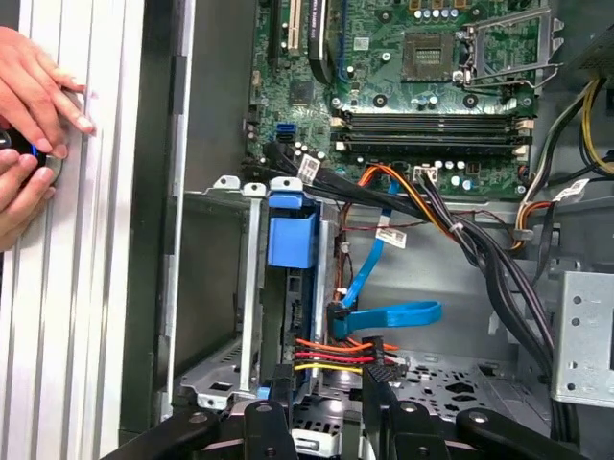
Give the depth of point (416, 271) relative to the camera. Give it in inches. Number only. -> 13.7
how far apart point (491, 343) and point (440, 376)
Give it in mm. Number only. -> 59
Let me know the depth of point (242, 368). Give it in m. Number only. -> 0.214
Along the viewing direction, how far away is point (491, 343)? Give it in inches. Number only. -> 13.1
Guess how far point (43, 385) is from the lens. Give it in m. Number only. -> 0.423
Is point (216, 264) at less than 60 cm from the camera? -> Yep
